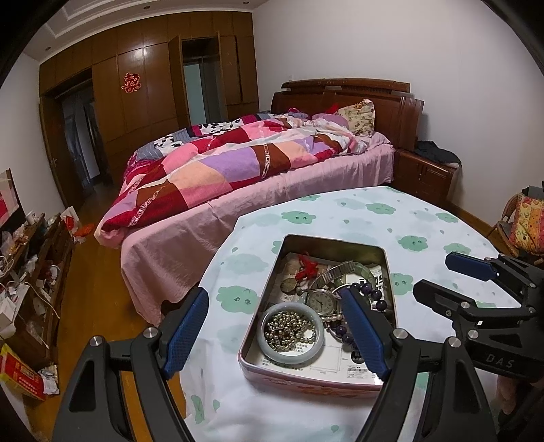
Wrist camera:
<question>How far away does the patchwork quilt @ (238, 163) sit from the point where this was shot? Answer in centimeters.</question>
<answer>~89.2 centimeters</answer>
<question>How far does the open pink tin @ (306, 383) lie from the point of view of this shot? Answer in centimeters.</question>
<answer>~14.1 centimeters</answer>
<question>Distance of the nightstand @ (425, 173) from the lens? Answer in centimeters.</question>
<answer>~124.9 centimeters</answer>
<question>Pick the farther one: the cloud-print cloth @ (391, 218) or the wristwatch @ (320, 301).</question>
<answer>the cloud-print cloth</answer>
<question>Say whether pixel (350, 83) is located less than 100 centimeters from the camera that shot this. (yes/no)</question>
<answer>no</answer>
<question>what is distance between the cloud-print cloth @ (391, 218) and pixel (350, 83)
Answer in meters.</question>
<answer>~1.990 meters</answer>
